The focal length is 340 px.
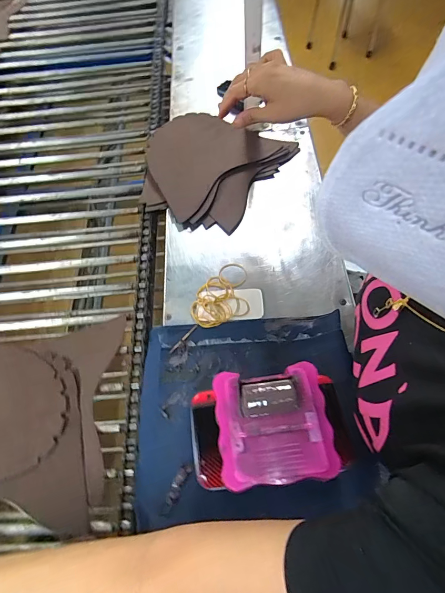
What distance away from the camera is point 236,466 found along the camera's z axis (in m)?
0.307

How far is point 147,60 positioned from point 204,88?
0.755ft

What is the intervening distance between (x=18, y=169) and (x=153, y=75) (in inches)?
16.32

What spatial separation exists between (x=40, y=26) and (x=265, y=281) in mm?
1103

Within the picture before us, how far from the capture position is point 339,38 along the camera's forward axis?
198.2 cm

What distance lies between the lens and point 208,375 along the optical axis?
474 mm

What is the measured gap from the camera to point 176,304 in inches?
21.27

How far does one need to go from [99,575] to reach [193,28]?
1.160m

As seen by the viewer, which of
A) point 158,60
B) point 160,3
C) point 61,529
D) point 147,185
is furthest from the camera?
point 160,3

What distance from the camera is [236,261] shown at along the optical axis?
56.4 cm

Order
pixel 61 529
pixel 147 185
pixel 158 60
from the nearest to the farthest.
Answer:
pixel 61 529 < pixel 147 185 < pixel 158 60

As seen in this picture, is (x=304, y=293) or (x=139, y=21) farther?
(x=139, y=21)

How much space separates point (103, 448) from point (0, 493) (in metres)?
0.136

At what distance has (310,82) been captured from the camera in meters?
0.398

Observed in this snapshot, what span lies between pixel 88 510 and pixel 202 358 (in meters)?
0.240

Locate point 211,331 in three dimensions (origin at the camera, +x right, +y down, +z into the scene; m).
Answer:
(-0.017, 0.054, 0.506)

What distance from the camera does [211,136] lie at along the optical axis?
68.7 cm

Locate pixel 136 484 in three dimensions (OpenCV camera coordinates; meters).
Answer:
(-0.112, 0.244, 0.436)

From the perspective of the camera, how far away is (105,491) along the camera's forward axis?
43.7cm

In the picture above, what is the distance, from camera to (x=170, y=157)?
2.161 feet

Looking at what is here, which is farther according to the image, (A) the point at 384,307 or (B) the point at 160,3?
(B) the point at 160,3

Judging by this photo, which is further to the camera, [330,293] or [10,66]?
[10,66]

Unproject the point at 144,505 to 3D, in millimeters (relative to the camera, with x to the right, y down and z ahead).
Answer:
(-97, 260, 417)
